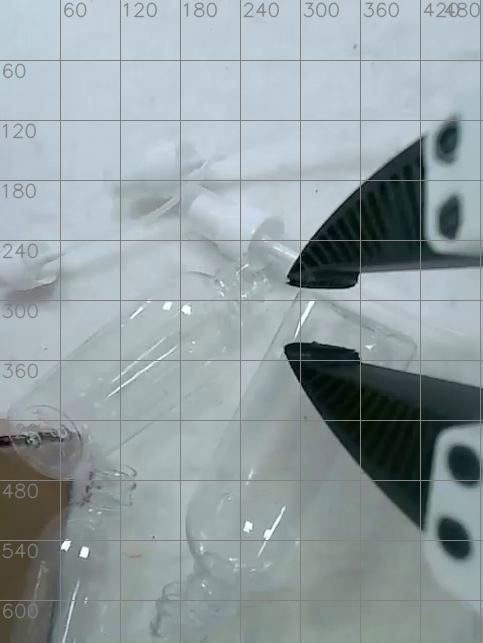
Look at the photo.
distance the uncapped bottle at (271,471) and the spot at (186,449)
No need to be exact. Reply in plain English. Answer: Looks like 42 mm.
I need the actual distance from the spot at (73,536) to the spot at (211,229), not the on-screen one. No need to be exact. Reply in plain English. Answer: 151 mm
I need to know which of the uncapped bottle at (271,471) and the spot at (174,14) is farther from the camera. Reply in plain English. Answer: The spot at (174,14).
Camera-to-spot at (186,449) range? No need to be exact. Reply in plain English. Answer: Close to 192 mm.
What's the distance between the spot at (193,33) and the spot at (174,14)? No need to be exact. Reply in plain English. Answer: Close to 20 mm.
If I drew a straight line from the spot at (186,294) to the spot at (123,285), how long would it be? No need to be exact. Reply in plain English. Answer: Close to 37 mm.
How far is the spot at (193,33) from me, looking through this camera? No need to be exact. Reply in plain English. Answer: Looks like 230 mm.
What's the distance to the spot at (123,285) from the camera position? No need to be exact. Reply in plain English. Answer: Estimated at 220 mm.
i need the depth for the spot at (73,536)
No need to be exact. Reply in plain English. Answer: Around 205 mm.
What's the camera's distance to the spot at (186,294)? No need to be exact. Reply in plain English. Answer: Depth: 204 mm.
